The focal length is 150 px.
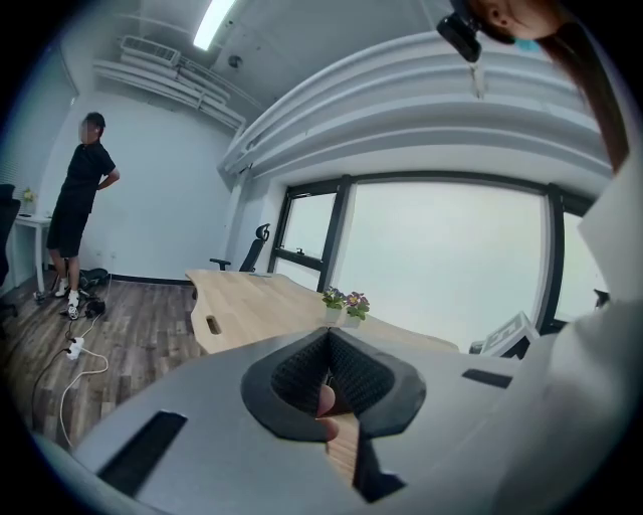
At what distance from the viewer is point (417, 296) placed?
945mm

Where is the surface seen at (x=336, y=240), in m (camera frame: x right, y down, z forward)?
(0.095, -0.135, 1.337)

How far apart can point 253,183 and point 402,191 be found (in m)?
2.09

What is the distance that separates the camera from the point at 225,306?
1.699 feet

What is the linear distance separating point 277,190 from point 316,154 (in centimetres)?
76.9

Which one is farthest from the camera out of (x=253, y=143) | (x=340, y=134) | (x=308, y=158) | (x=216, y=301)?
(x=253, y=143)

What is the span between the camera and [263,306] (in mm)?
619

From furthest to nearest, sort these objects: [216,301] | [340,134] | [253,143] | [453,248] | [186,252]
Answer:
[186,252], [253,143], [340,134], [453,248], [216,301]

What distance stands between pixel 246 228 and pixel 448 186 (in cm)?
227.6

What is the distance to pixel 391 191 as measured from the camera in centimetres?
113.1

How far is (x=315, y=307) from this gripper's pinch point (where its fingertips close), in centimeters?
68.0

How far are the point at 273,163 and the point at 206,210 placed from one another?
1350mm

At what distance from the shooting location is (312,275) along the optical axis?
4.949 ft

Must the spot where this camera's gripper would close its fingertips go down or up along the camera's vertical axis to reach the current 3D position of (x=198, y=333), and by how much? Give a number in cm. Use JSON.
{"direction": "down", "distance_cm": 16.1}

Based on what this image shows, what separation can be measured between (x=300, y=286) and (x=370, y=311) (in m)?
0.59

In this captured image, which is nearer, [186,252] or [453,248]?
[453,248]

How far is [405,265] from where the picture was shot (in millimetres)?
1022

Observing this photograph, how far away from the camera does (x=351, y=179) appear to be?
1331 mm

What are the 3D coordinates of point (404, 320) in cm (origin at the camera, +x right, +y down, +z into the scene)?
(57.2, 46.6, 97.8)

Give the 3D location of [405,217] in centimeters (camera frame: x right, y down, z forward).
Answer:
(60.2, -28.9, 104.8)

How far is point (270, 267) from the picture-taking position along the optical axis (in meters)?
1.92

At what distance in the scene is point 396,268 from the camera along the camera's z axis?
1.06m

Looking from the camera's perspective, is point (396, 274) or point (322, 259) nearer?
point (396, 274)

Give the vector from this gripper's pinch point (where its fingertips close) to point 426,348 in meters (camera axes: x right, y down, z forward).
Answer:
(0.397, 0.318, 0.376)

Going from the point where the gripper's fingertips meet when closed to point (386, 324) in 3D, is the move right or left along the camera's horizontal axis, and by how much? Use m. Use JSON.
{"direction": "right", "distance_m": 0.297}

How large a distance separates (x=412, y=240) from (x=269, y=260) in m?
1.63

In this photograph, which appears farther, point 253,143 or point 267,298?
point 253,143
